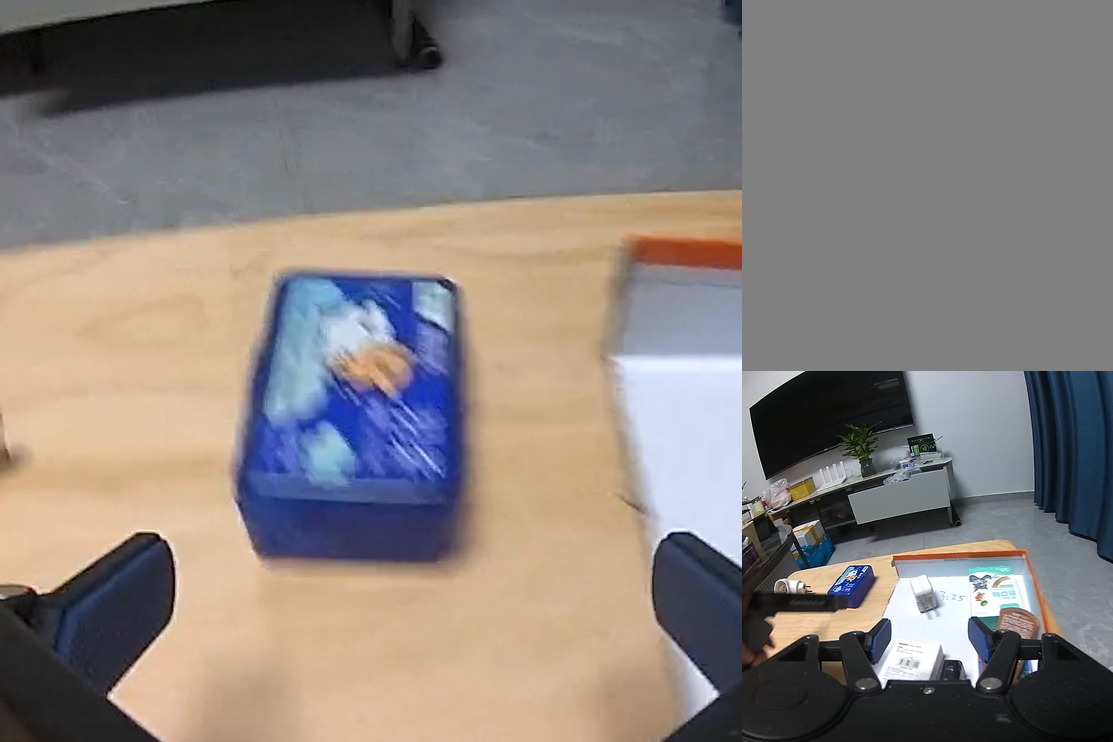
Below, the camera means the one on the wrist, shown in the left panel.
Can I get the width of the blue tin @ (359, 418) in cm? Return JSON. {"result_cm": 5.8}
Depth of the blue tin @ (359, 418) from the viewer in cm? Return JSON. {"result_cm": 21.8}
